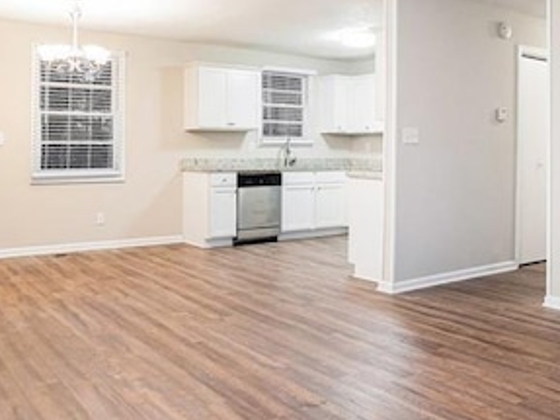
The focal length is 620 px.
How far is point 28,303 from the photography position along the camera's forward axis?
454cm

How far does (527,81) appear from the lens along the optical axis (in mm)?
5868

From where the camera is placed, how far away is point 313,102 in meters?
8.69

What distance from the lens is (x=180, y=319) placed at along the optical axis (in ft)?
13.6

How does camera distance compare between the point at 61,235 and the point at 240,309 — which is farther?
the point at 61,235

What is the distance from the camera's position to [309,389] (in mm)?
2939

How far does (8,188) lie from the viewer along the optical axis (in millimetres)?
6430

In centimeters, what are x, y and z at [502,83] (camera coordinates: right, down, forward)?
(203, -116, 560)

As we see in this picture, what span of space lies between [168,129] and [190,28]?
1.34 m

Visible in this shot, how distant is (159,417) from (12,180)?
460 cm

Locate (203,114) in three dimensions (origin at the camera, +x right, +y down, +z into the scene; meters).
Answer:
(-0.91, -1.16, 7.40)

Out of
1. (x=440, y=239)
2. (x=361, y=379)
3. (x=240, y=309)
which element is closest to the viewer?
(x=361, y=379)

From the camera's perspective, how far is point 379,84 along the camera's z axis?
4950 mm

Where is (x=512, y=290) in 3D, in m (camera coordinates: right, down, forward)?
(1.85, 0.63, 4.98)

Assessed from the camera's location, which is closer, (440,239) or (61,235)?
(440,239)

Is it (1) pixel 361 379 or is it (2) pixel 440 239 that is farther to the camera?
(2) pixel 440 239

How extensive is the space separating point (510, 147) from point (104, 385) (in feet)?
14.0

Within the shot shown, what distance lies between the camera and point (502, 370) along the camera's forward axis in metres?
3.19

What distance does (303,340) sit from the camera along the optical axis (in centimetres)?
368

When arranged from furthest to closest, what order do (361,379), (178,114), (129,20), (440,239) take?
(178,114) > (129,20) > (440,239) > (361,379)

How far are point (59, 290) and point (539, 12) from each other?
16.4ft

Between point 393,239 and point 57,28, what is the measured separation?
14.2 feet

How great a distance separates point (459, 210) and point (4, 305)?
368 cm
